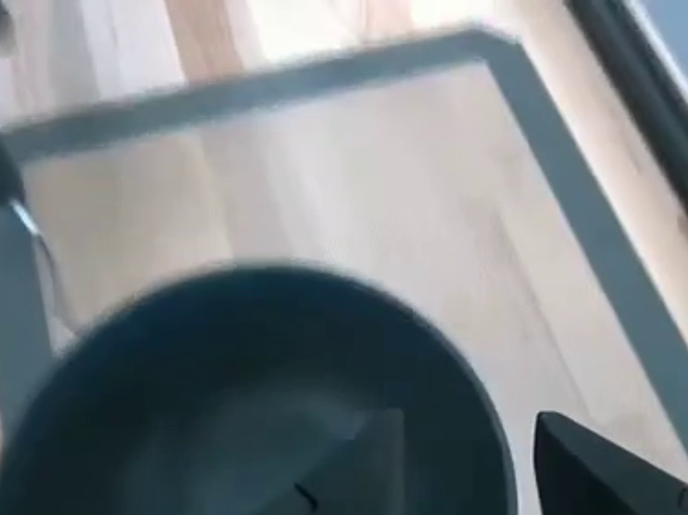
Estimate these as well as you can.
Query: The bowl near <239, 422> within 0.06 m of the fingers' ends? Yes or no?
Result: no
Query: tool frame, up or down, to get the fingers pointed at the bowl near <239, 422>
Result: down
